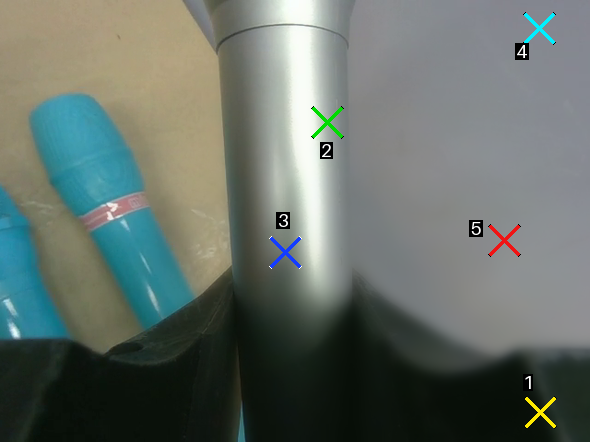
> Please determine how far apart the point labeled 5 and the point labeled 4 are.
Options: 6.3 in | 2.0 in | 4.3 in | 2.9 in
4.3 in
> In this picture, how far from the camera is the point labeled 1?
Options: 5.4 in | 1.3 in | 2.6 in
1.3 in
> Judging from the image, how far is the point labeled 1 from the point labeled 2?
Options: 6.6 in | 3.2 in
3.2 in
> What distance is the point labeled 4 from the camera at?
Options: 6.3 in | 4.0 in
6.3 in
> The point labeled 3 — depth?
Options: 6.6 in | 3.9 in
3.9 in
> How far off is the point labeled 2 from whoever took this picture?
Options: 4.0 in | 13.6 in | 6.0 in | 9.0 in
4.0 in
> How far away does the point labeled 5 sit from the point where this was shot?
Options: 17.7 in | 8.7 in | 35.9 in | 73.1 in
8.7 in
